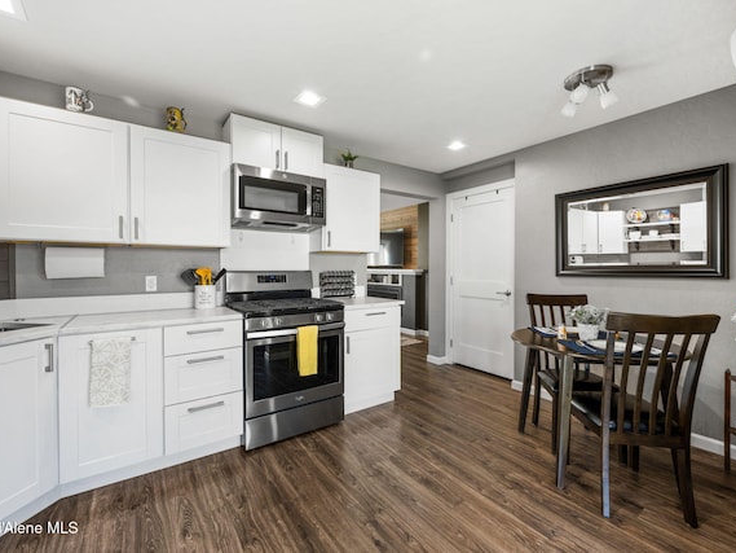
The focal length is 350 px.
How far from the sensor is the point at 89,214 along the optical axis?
2138mm

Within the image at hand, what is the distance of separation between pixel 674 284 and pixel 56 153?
420 cm

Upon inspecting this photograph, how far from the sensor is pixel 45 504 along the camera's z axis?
5.88ft

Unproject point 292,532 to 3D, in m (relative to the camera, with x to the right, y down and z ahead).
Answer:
(-0.36, 1.21, 1.65)

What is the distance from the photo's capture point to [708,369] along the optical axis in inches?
97.7

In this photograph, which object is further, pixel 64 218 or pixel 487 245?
pixel 487 245

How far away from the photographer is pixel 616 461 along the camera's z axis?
7.67ft

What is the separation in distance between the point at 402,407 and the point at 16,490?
2.52 metres

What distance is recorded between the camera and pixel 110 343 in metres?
1.91

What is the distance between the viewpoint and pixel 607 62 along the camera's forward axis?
2112 mm

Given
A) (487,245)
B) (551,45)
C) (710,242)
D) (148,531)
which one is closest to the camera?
(148,531)

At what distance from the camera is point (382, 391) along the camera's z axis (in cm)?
319

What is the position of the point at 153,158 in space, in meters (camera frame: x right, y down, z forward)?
(-1.46, -0.80, 2.34)

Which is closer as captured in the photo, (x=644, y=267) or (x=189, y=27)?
(x=189, y=27)

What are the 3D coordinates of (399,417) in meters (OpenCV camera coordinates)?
(0.26, 1.18, 2.95)

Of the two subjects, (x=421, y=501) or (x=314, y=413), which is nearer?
(x=421, y=501)

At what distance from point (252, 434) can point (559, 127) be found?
11.3ft

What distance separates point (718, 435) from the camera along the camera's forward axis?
2434mm

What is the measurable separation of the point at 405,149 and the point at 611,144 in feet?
5.78

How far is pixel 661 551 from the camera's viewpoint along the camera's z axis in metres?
1.58

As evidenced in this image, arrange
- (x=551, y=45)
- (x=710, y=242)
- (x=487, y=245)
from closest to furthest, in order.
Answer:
(x=551, y=45), (x=710, y=242), (x=487, y=245)

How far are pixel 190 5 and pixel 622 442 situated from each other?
2.94 meters

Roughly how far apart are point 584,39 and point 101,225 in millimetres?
2996
